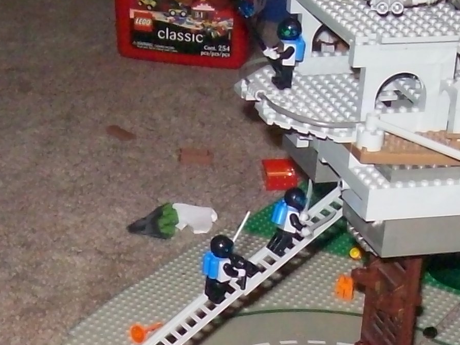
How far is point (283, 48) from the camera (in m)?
0.838
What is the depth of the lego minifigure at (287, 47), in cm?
85.0
